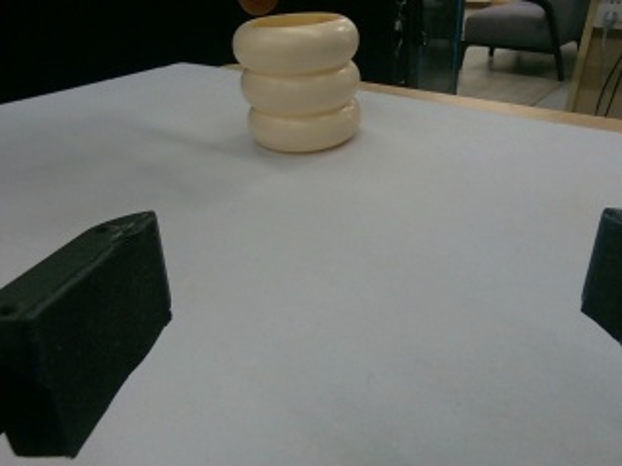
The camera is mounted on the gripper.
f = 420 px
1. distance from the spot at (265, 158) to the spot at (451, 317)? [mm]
Straight line: 229 mm.
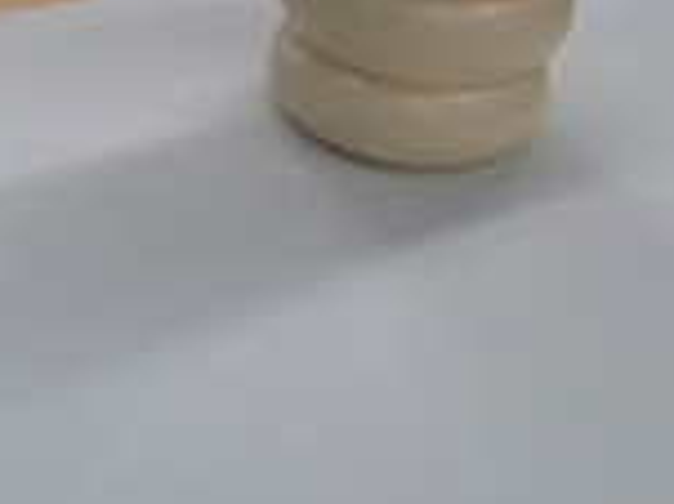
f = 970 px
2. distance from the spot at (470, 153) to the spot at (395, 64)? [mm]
Straight line: 46 mm.
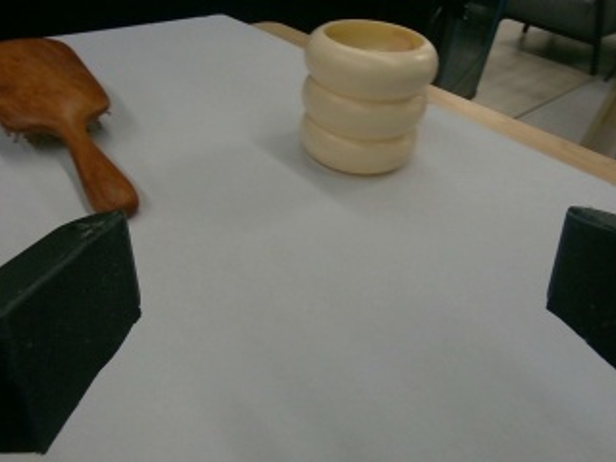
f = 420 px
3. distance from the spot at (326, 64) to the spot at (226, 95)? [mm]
Straight line: 182 mm.
